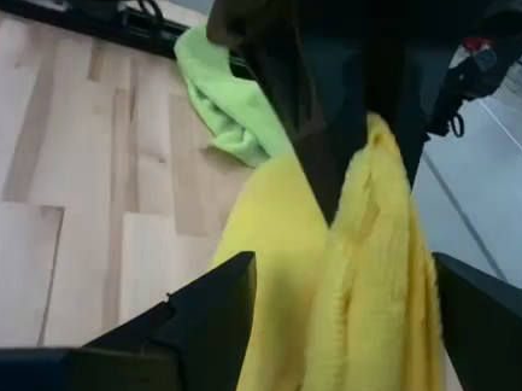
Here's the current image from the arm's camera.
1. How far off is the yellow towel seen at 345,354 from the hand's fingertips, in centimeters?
3.0 cm
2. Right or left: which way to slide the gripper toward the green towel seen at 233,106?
left
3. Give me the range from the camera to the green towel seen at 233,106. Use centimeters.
47.8 cm
